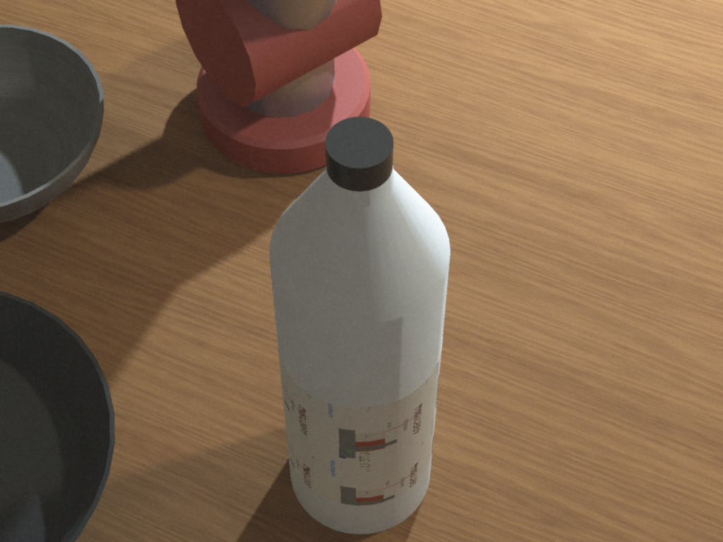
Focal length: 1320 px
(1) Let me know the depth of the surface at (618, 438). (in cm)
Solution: 84.2
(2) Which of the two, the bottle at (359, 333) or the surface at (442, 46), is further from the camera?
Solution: surface at (442, 46)
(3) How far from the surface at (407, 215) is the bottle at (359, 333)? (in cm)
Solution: 6.1
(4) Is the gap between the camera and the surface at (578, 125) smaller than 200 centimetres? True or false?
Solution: True
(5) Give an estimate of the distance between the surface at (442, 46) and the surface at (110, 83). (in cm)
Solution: 26.2
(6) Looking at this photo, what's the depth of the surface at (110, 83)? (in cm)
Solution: 102.4
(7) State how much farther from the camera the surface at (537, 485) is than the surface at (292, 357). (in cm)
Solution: 15.4
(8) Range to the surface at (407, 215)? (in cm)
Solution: 60.4
